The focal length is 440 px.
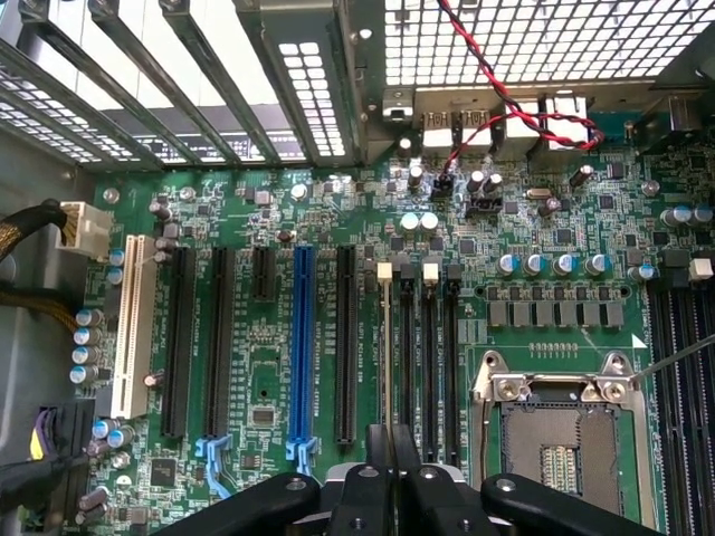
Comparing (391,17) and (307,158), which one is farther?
(307,158)

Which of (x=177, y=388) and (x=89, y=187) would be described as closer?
(x=177, y=388)

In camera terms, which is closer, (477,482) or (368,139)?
(477,482)

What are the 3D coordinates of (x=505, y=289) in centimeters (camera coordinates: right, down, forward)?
(7.1, 0.8, 20.8)

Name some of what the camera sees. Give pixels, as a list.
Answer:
- ram (388, 357)

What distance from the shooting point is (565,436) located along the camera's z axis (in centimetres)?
19.5

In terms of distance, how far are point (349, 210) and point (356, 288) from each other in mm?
40

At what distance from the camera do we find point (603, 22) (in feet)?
0.489

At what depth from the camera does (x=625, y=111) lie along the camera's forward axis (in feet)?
0.664

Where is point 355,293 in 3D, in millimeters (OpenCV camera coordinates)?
(0, 10, 212)

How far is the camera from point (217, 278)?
0.218m

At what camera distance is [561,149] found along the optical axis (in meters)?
0.188

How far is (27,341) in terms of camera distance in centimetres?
19.7

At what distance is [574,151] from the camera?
0.188m

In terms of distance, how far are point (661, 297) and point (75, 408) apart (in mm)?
281

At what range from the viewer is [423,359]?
0.673ft

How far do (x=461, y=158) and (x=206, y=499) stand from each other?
0.673 ft

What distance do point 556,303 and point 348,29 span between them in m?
0.147
